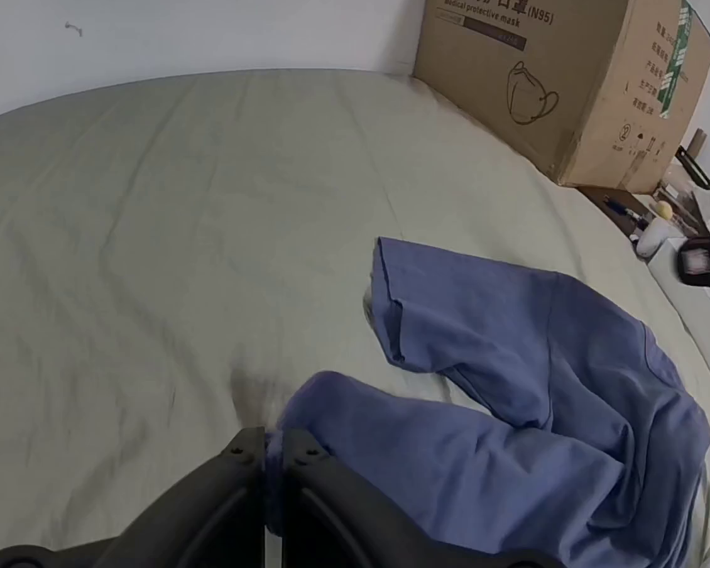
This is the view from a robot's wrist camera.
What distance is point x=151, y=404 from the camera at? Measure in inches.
8.3 inches
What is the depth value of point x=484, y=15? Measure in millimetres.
649 millimetres
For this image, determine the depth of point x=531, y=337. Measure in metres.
0.320 metres
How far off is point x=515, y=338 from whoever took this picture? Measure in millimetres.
314 millimetres
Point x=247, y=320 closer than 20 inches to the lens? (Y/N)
Y
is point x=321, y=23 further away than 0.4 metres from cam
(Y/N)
Y
